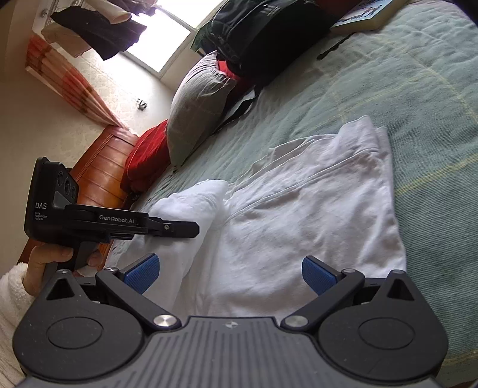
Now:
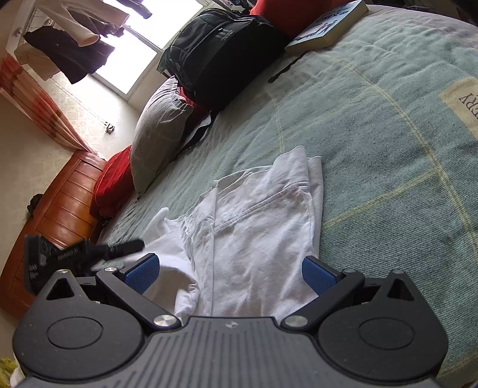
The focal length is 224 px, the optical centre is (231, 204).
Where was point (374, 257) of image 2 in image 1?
[447, 223]
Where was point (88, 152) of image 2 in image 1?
[120, 128]
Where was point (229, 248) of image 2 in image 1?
[296, 213]
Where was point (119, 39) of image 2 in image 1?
[151, 18]
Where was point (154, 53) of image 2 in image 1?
[188, 32]
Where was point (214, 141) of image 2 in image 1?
[262, 113]
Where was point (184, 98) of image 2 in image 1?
[224, 72]
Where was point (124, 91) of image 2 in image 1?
[156, 69]
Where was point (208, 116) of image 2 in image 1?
[252, 91]
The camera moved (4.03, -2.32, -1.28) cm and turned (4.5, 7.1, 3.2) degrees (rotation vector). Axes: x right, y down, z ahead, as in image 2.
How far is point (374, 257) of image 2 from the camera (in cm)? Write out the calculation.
Same point in image 1: (447, 223)
Lens distortion: too large to triangulate
Depth by eye ≈ 13.2 cm
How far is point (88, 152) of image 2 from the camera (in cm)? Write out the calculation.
Same point in image 1: (120, 128)
Lens distortion: too large to triangulate
Depth by eye ≈ 165.3 cm
